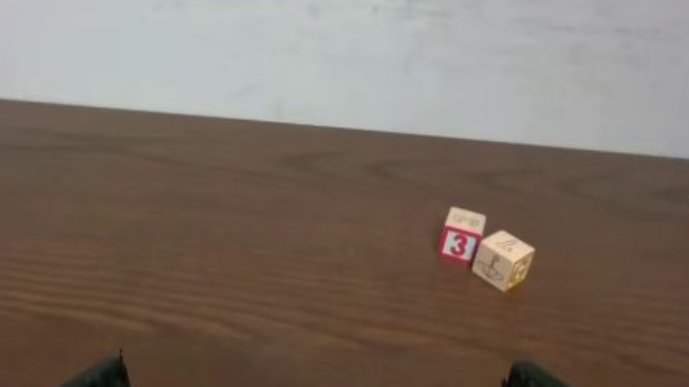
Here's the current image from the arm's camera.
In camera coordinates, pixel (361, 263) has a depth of 15.6 in.
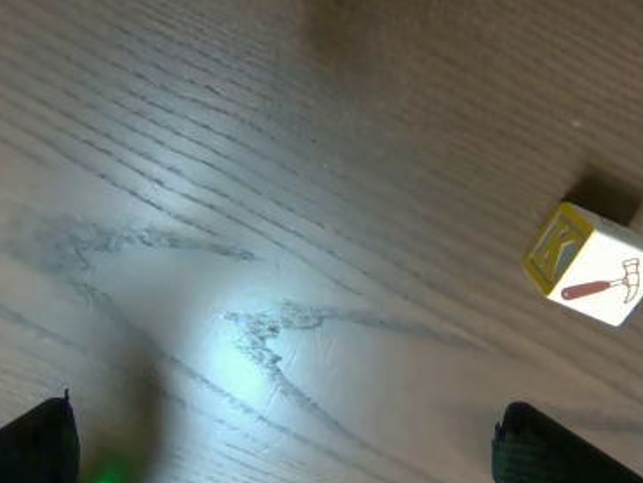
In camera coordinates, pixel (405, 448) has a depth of 10.8 in.
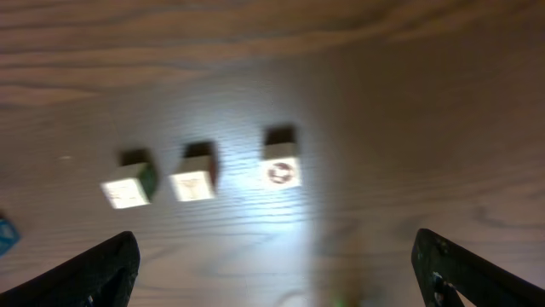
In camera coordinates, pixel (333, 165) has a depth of 10.4 in.
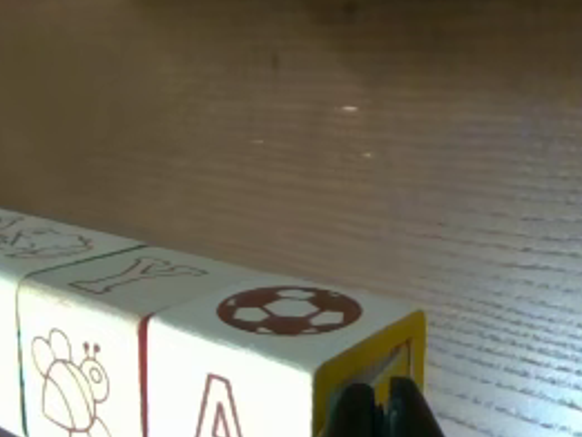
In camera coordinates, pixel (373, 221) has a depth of 9.8 in.
